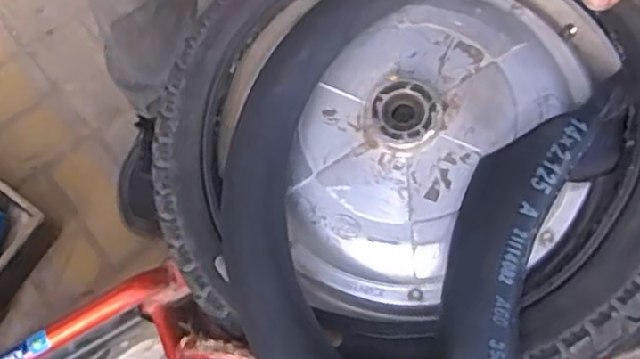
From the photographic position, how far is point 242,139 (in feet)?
1.348

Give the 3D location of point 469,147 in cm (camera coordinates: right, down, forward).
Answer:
(8.8, -1.9, 41.9)

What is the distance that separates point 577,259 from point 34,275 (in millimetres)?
816

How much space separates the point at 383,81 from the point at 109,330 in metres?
0.323

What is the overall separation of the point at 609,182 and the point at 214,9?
0.271 metres

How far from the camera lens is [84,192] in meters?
1.024

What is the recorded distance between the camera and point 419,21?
0.449m

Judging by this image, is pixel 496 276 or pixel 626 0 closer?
pixel 496 276

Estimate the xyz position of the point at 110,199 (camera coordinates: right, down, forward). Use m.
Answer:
(-0.319, 0.030, 1.027)

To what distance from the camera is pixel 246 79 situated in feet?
1.576

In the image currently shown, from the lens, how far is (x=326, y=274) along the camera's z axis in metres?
0.427

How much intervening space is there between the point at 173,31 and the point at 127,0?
116 mm

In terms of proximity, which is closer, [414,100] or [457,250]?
[457,250]

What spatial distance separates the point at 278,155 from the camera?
407mm

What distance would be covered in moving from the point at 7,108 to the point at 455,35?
0.849 metres

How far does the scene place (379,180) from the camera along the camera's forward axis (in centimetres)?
42.2

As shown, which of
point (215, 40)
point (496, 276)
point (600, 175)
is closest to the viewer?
point (496, 276)

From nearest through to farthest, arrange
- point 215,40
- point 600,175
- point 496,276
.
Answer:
point 496,276
point 600,175
point 215,40

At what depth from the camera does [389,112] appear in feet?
1.385

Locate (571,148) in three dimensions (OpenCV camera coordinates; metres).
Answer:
(0.132, -0.017, 0.379)

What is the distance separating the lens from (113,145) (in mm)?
1052

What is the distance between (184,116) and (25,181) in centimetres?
66.7

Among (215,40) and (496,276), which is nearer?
(496,276)
